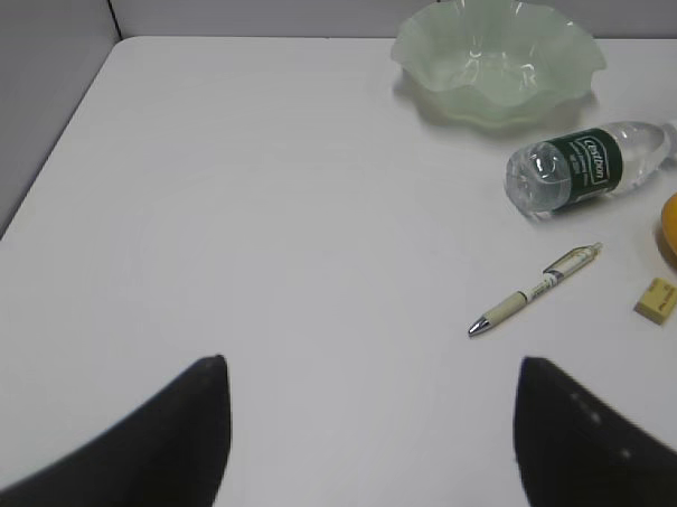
Which way should the wrist camera pan, left or right, to push the eraser out of the image soonest?
left

Which direction, left or right, would the bottle seen at (557, 172) travel in this view if relocated to the gripper's other side?
left

Gust hitting the bottle seen at (557, 172) on its outward-facing side: would it move left or right in the photo?
left

With a left-right mirroring error, which side of the gripper would the eraser show up on in the camera image, left or right?
left

